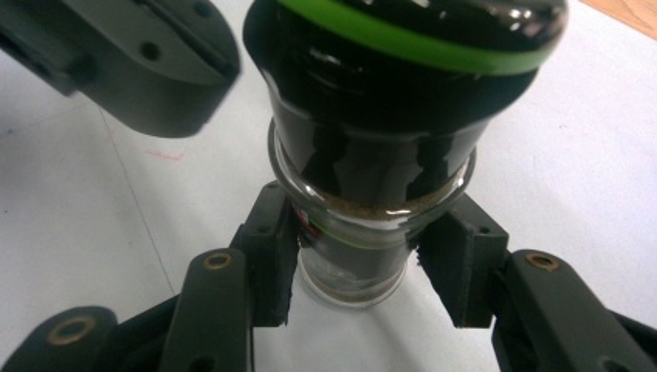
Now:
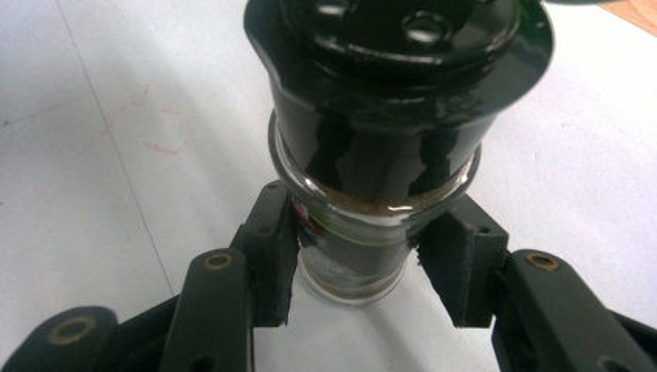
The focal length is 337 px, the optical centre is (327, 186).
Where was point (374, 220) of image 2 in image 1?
[373, 225]
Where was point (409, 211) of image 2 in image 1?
[408, 214]
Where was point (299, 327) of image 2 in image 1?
[300, 330]
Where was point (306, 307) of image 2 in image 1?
[307, 310]
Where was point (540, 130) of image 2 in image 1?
[537, 132]
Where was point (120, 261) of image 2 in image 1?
[122, 266]
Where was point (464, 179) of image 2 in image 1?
[460, 182]
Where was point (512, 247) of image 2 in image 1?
[512, 247]
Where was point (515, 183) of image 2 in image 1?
[513, 185]
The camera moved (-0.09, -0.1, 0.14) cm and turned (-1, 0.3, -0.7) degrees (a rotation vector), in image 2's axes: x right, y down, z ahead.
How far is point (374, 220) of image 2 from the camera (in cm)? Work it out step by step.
In image 1: (373, 225)
Lens distortion: small
With the camera's turn undone = (373, 225) rotated by (1, -0.3, 0.7) degrees = (371, 220)
Shift in x = 371 - 374 = -3 px, too small to triangulate
Estimated depth: about 5.5 cm
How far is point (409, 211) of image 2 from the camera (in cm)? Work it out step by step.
In image 1: (408, 214)
Lens distortion: small
With the camera's turn undone = (408, 214) rotated by (1, -0.3, 0.7) degrees = (406, 209)
Shift in x = 406 - 409 = -3 px, too small to triangulate
Estimated depth: about 5.5 cm
